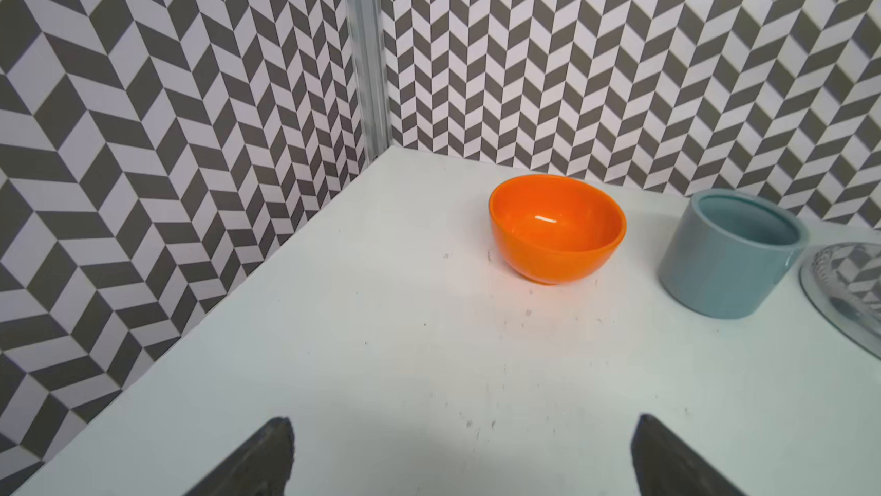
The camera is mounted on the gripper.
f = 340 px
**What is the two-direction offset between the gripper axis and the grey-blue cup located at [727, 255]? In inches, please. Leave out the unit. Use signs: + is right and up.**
[+8.6, -1.9]

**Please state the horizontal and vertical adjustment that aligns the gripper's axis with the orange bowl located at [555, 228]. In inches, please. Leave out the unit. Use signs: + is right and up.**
[+5.1, -3.4]

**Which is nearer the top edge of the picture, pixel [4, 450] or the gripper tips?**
the gripper tips

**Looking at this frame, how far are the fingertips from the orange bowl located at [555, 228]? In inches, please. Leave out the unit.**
12.2

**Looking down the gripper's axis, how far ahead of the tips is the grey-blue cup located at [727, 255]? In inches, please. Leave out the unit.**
6.3

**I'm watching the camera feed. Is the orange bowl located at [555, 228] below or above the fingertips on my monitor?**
above

